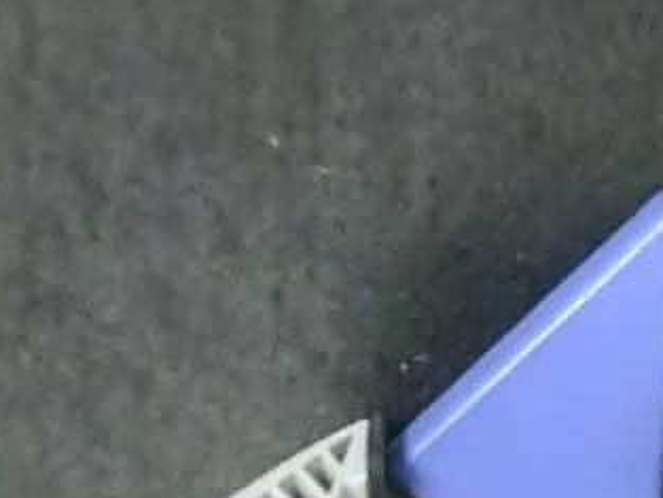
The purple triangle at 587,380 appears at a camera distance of 110mm.
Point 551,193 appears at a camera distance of 115mm.
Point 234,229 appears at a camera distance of 122mm.
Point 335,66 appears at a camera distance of 117mm.
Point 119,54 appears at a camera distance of 121mm.
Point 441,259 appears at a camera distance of 118mm.
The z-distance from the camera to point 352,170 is 118mm.
